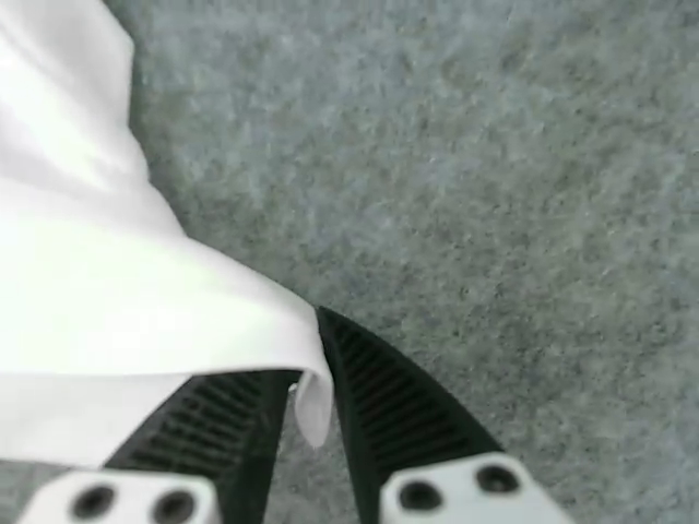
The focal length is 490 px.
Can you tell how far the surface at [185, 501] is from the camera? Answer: 0.072 meters
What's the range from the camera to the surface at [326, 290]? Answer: 0.120 meters
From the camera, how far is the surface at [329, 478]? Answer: 0.135 meters
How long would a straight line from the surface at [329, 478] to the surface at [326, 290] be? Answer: 0.054 meters
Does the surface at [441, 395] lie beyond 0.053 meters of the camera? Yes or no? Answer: yes
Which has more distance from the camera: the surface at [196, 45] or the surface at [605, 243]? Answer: the surface at [605, 243]
